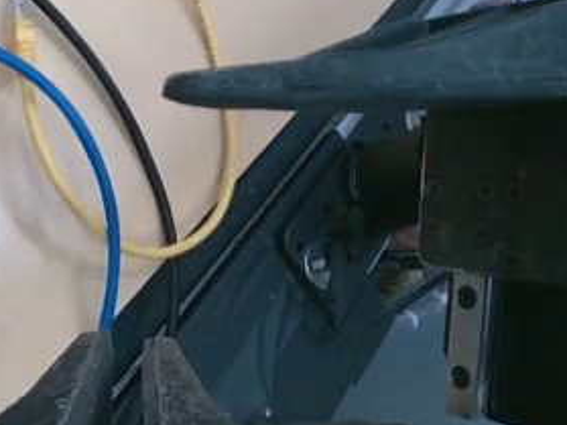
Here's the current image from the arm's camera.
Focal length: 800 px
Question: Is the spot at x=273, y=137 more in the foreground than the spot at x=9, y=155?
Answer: nope

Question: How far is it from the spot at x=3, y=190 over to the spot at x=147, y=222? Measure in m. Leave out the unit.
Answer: 0.087

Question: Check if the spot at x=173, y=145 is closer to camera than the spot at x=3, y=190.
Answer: nope

